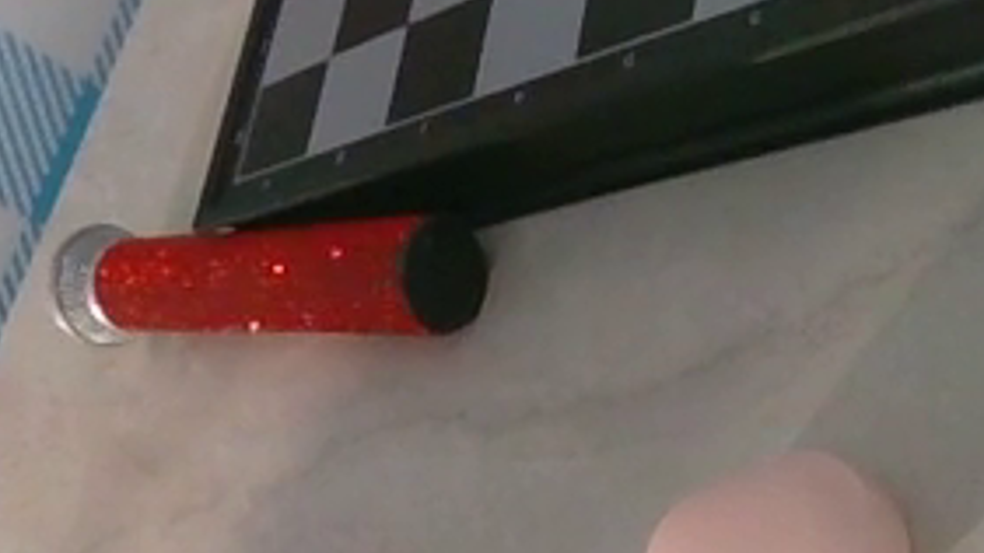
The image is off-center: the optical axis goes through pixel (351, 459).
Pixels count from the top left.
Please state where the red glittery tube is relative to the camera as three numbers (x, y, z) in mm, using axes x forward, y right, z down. (424, 16, -58)
